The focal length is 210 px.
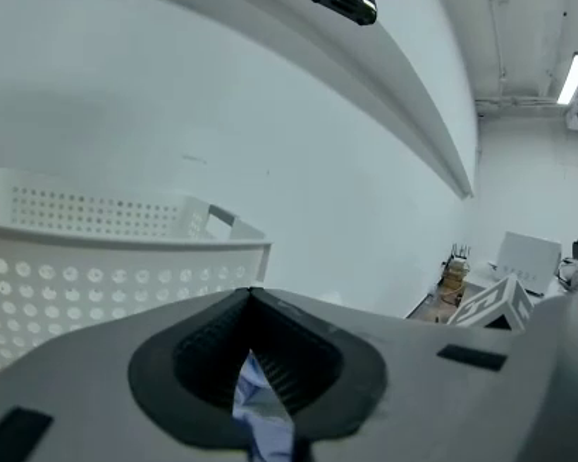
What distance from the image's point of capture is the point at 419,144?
1.115 m

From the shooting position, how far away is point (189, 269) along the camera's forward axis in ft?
0.475

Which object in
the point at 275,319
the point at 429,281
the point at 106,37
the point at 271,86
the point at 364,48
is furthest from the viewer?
the point at 429,281

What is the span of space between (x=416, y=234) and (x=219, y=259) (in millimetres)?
1550

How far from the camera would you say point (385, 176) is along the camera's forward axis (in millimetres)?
864

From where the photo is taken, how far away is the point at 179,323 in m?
0.075

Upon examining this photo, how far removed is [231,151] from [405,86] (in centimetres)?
74.0

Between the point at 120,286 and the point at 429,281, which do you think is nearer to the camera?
the point at 120,286

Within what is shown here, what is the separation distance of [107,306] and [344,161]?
0.660 m

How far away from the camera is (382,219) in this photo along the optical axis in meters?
0.931

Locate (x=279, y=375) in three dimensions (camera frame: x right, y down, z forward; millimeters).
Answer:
(-2, 69, 96)

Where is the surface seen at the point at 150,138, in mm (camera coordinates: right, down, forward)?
(-223, -146, 275)

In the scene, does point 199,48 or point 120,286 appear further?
point 199,48

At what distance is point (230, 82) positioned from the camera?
0.335 m

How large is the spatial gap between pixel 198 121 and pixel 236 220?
21.7 cm

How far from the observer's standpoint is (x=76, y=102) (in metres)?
0.178

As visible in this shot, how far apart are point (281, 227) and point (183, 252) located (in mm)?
395

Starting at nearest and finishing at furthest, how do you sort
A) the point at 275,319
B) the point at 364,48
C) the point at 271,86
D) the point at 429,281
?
the point at 275,319 → the point at 271,86 → the point at 364,48 → the point at 429,281

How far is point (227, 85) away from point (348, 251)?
26.17 inches

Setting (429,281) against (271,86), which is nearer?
(271,86)

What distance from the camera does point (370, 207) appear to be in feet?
2.697

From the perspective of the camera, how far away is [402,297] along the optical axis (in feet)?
5.244

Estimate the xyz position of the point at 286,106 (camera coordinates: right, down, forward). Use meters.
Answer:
(0.004, -0.285, 0.440)
